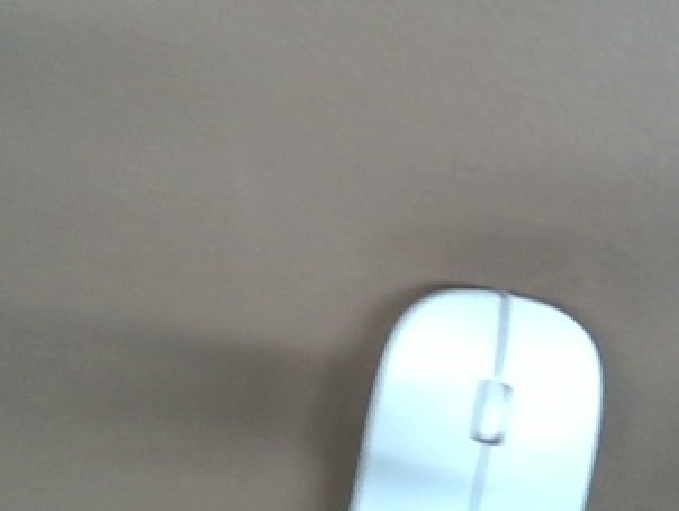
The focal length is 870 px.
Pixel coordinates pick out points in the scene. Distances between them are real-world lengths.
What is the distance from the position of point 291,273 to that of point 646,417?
0.337 ft

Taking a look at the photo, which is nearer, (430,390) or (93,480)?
(430,390)

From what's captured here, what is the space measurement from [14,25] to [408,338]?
118 mm

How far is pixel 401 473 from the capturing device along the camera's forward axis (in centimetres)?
20.7

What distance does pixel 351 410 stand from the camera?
231 mm

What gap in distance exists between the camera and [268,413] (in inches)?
9.10

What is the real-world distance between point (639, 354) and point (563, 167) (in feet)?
0.179

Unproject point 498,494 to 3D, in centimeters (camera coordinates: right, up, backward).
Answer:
(3.8, -5.7, -20.5)

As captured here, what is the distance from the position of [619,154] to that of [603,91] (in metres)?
0.016

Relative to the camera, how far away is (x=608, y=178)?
0.215m

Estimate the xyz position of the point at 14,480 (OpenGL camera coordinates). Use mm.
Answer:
(-86, -59, -237)

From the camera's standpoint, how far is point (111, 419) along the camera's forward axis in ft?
0.762

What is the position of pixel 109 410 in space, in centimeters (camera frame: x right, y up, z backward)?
(-6.0, -4.0, -23.2)

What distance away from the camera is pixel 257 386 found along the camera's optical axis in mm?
230

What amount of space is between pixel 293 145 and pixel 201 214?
0.029 m

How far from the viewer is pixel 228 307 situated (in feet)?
0.737

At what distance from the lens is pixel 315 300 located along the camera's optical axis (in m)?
0.224

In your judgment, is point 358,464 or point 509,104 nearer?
point 509,104

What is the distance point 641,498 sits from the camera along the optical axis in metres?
0.235

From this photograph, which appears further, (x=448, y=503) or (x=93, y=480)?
(x=93, y=480)

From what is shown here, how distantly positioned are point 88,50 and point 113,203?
0.037 metres
